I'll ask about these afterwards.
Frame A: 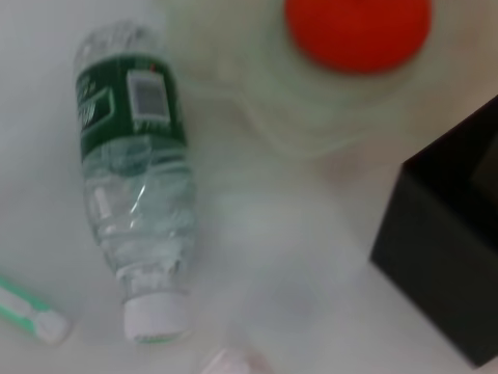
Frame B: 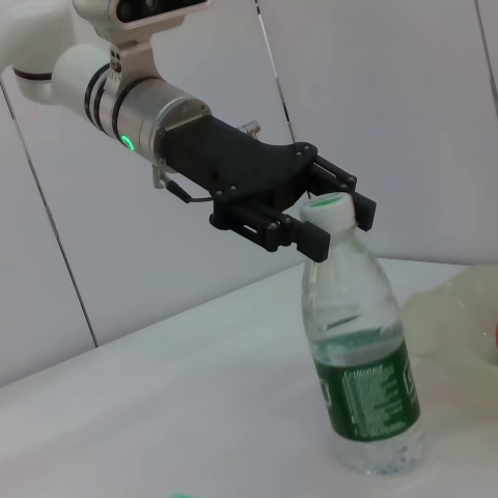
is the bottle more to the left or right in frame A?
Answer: Left.
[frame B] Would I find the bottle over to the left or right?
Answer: Right.
